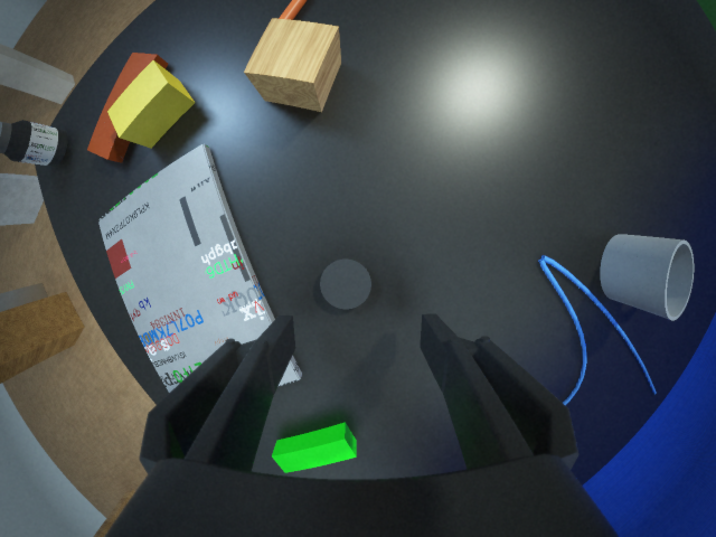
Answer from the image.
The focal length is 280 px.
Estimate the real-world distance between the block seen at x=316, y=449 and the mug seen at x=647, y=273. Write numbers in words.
Thirty centimetres.
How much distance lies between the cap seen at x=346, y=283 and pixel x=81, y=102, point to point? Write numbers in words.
Thirty-five centimetres.
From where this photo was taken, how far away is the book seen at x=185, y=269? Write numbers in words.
Eighteen centimetres.
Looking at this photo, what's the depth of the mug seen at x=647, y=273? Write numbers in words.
Fourteen centimetres.
